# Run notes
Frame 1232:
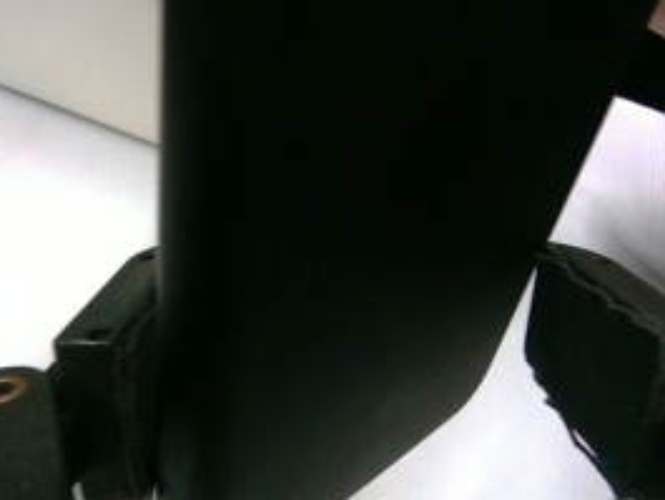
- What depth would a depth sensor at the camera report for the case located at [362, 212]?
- Roughly 7.0 cm.
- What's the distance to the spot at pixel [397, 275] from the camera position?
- I'd estimate 8.3 cm.
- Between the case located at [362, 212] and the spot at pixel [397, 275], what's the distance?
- My estimate is 1.6 cm.
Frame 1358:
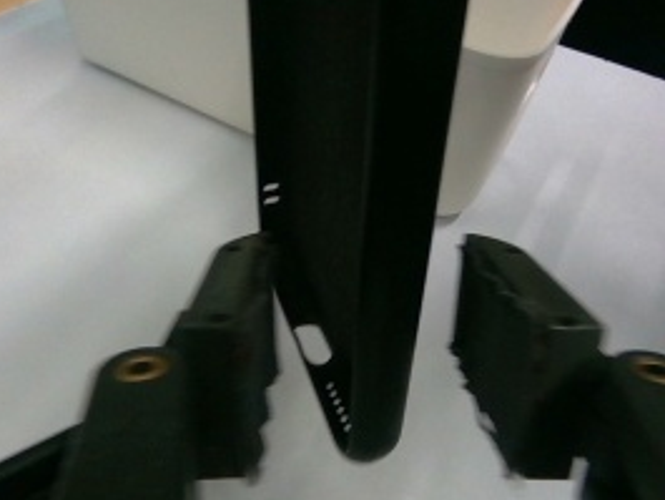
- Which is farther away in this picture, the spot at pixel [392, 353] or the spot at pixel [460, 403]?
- The spot at pixel [460, 403].
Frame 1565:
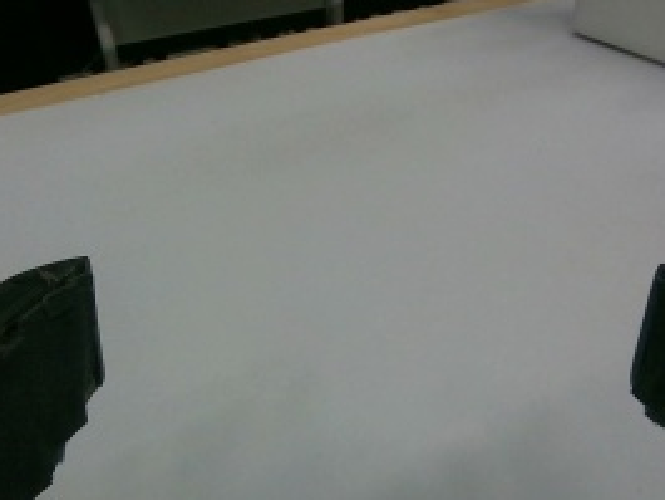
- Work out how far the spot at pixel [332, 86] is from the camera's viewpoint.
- Roughly 39.2 cm.
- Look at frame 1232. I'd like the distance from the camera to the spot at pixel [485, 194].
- Approximately 8.8 cm.
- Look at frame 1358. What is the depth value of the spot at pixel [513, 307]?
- I'd estimate 8.1 cm.
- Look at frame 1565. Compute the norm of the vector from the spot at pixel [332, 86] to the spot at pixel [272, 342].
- Looks like 24.2 cm.
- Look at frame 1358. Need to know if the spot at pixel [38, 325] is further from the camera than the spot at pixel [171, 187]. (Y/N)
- N
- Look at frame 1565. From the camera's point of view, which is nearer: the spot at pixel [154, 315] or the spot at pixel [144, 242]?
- The spot at pixel [154, 315] is the nearer one.
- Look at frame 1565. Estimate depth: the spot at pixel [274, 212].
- 27.2 cm from the camera.
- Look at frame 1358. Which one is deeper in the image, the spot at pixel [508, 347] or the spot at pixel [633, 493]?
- The spot at pixel [508, 347].
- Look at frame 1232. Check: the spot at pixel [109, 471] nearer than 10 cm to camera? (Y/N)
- Y
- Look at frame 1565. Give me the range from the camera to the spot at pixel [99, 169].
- Looks like 30.7 cm.
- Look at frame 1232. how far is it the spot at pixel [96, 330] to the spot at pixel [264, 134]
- I'd say 3.4 cm.
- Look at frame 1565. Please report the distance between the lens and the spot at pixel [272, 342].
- Close to 20.6 cm.
